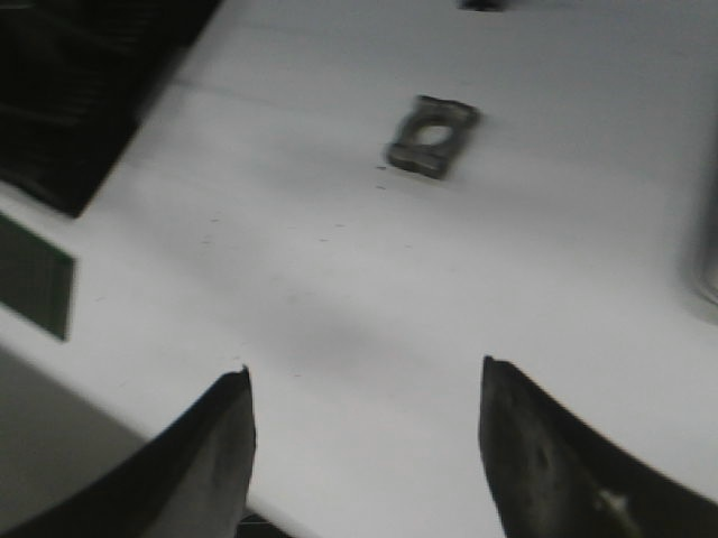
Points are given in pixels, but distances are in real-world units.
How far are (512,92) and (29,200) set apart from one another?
1.221ft

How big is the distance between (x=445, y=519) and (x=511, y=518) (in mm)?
174

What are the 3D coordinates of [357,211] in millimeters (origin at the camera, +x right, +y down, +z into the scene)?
(1, -28, 348)

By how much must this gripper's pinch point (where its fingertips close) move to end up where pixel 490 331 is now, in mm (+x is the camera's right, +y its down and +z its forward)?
(68, 7, 173)

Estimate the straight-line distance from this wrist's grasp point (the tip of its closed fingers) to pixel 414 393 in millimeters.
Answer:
176

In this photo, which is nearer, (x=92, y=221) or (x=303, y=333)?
(x=303, y=333)

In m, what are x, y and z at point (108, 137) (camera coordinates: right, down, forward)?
(-0.189, -0.091, 0.425)

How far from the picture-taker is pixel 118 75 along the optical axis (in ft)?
1.403

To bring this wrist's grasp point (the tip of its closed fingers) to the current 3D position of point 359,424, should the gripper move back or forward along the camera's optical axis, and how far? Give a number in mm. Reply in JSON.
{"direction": "forward", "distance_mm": 170}

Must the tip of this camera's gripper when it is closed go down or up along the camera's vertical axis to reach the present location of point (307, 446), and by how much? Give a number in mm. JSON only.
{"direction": "down", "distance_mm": 67}

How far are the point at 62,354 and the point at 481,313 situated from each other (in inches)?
10.56

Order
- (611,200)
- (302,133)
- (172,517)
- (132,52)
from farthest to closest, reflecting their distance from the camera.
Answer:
(132,52), (302,133), (611,200), (172,517)

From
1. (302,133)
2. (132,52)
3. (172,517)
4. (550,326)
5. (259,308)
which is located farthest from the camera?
(132,52)

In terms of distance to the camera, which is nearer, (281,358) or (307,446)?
(307,446)

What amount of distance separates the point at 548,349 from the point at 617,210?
0.286 ft

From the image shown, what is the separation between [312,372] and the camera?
0.307 meters

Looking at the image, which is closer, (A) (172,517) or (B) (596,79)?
(A) (172,517)

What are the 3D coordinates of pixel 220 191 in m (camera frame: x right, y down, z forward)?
(-0.095, -0.046, 0.389)

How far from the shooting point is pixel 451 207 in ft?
1.080

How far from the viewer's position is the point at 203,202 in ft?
1.274

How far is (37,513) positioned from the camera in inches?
12.47

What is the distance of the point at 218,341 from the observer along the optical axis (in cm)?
33.3

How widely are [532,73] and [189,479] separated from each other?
34.3 centimetres

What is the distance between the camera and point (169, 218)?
1.281 feet

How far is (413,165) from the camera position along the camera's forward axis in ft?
1.120

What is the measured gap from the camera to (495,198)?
323 mm

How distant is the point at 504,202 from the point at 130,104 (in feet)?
0.993
